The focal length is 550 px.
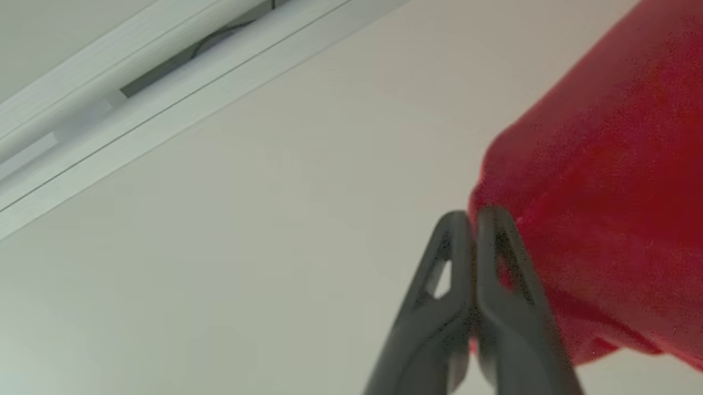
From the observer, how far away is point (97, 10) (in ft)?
1.231

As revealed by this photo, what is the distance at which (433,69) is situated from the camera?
14.84 inches

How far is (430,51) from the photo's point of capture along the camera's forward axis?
0.370 metres

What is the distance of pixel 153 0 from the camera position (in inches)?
14.64

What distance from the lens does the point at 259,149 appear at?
0.451m

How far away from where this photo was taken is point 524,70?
1.196ft

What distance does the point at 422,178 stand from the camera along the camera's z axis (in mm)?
437
